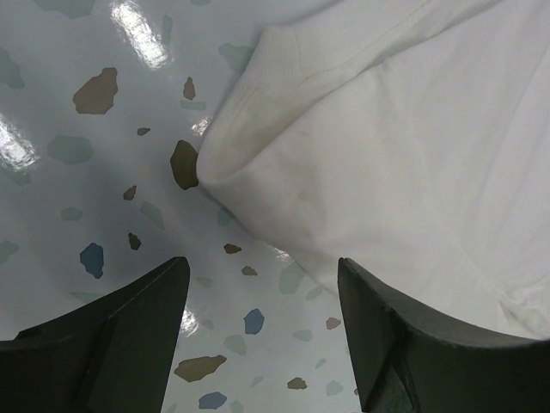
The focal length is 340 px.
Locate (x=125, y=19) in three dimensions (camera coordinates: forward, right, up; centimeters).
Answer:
(12.3, -5.8, 7.1)

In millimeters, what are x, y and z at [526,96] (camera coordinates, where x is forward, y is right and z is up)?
(216, 161, 73)

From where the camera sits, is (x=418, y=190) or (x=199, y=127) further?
(x=418, y=190)

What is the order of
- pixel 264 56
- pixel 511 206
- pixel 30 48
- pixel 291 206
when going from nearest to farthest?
1. pixel 30 48
2. pixel 264 56
3. pixel 291 206
4. pixel 511 206

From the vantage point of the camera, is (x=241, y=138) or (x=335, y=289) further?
(x=335, y=289)

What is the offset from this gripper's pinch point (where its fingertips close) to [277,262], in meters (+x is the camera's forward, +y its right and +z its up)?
(0.030, 0.006, -0.004)

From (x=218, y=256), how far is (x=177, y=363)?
6.1 cm

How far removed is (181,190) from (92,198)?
3.5 cm

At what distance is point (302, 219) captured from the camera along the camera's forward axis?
172 millimetres

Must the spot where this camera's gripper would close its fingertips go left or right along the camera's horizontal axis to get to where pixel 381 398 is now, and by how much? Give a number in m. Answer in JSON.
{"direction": "right", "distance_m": 0.035}

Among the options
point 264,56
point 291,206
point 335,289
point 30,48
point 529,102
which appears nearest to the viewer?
point 30,48

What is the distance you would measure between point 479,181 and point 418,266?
0.07 metres

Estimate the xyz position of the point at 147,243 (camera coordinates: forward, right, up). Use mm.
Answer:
(148, -59, -15)

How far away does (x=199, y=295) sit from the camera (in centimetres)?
16.5

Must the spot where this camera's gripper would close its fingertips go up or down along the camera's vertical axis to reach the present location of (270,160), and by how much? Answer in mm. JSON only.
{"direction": "up", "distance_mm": 47}

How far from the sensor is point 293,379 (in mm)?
205

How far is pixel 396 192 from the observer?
19.3 cm

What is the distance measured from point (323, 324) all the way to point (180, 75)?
15.6cm

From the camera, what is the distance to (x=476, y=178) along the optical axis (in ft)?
0.72

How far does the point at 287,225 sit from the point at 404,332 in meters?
0.10

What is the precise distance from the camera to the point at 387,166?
0.602 ft

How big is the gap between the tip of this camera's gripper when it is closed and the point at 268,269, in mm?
30

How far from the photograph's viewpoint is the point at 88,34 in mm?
120

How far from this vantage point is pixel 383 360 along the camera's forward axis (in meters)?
0.09

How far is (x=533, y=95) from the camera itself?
8.63 inches

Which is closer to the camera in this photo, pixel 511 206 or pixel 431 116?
pixel 431 116

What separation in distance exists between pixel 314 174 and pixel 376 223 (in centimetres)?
5.6
